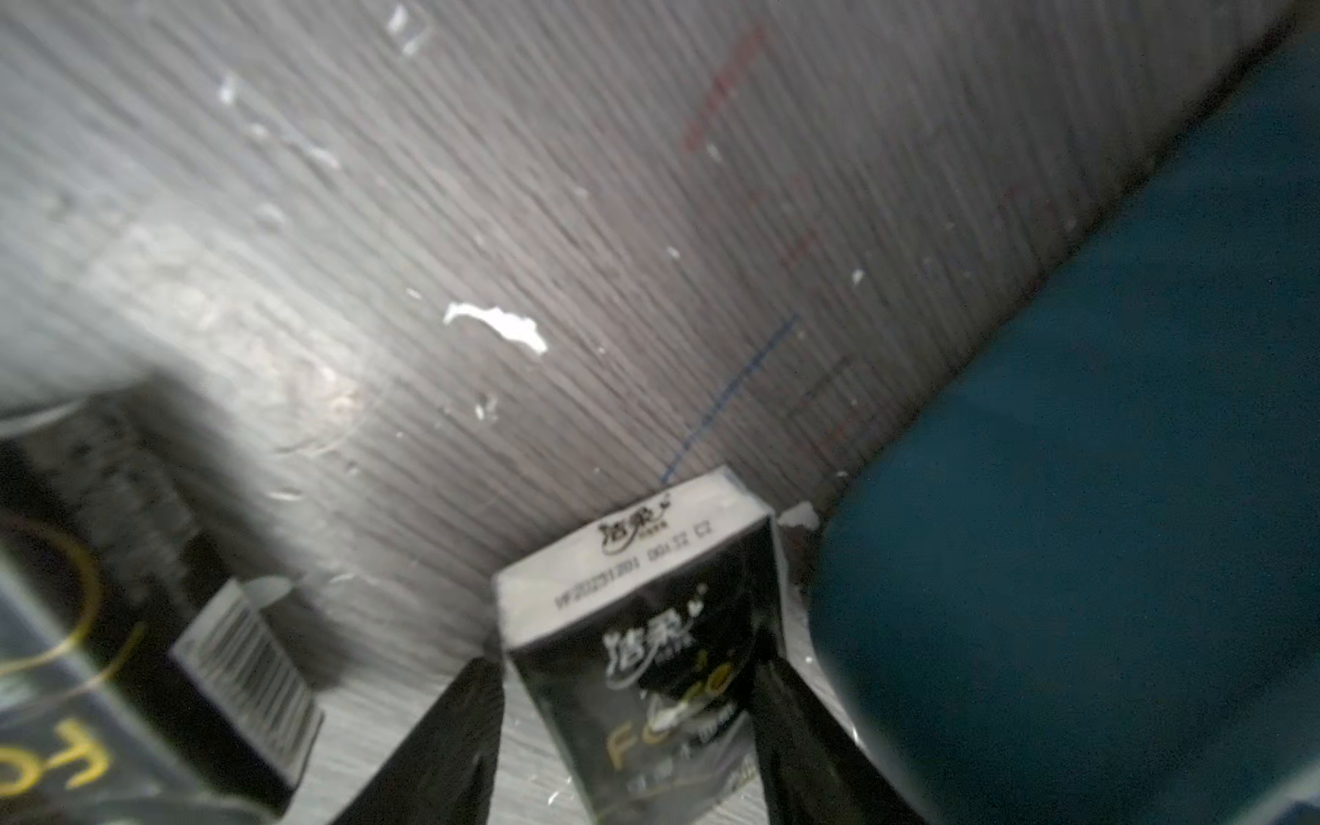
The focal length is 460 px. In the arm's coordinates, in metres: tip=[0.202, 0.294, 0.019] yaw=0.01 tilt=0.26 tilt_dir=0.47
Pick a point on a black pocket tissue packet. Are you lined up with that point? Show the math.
Black pocket tissue packet: pixel (642, 630)
Going straight down, the gripper lands at: (640, 679)
Error right in the image ≈ -0.003 m
Error up in the image ≈ 0.023 m
Image right, in the arm's axes = (cos(yaw), sin(yaw)) = (cos(0.01), sin(0.01)) = (1.000, 0.010)
Image up, in the arm's axes = (-sin(yaw), cos(yaw)) = (-0.010, 1.000)
Move = error right · image right + error up · image up = -0.003 · (1.000, 0.010) + 0.023 · (-0.010, 1.000) = (-0.003, 0.023) m
New position = tip + move = (0.202, 0.294) + (-0.003, 0.023) = (0.199, 0.317) m
Length of the move = √((-0.003)² + 0.023²) = 0.023 m
Lined up (within 0.02 m)? 0.023 ≥ 0.02, so no
